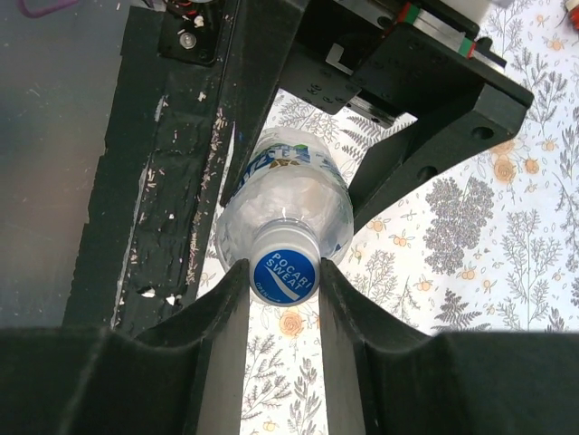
Q1. Give me the depth of point (115, 145).
Options: 41.6cm | 77.4cm
A1. 41.6cm

Q2. checking depth order, point (17, 272) or point (381, 104) nearer the camera?
Options: point (381, 104) | point (17, 272)
A2. point (381, 104)

Q3. Out of point (149, 234) and point (242, 175), which is closer in?
Options: point (149, 234) | point (242, 175)
A3. point (242, 175)

Q4. Along the viewing direction, how far away is point (143, 198)?
Options: 20.4cm | 10.0cm | 85.2cm | 41.7cm
A4. 41.7cm

Q5. What's the z-distance of point (186, 226) from the camera?
Options: 88.5cm | 42.3cm | 29.2cm | 61.2cm
A5. 42.3cm

